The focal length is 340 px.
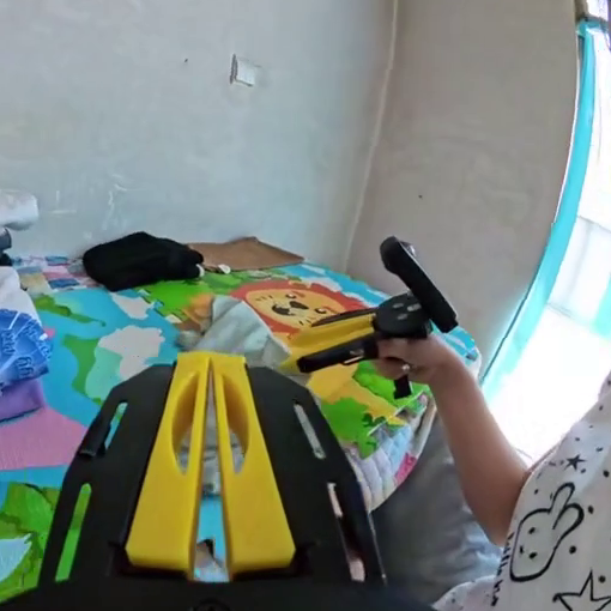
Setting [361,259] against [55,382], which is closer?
[55,382]

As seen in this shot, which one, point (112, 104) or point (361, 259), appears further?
point (361, 259)

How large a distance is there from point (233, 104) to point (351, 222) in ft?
4.185

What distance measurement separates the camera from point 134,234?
1.185 m

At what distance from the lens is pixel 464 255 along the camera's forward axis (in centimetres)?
203.7

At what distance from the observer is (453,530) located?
539 mm

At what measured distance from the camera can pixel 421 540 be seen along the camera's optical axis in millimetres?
558

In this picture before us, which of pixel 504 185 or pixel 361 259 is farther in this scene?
pixel 361 259

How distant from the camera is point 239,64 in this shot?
4.114ft

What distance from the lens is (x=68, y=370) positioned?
49.3 cm

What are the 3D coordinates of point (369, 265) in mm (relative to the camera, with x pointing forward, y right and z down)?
(2459, 464, -290)

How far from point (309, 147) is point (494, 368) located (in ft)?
5.621

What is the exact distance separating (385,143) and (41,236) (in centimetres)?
212.8

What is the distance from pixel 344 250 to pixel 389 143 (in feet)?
2.711

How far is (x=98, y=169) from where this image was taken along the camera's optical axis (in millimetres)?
1005

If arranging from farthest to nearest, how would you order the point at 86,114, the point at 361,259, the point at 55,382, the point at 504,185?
the point at 361,259, the point at 504,185, the point at 86,114, the point at 55,382

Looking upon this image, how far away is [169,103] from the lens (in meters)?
1.107

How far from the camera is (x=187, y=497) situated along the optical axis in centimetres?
6.3

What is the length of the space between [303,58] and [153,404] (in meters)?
1.910

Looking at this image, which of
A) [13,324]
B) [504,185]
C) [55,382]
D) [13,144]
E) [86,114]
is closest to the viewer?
[13,324]

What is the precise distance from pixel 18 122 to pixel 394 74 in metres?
2.228

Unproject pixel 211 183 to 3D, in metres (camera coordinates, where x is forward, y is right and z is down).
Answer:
(1.411, -0.391, -0.544)

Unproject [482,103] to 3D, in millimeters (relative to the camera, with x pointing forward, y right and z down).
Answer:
(1772, 1126, -1216)
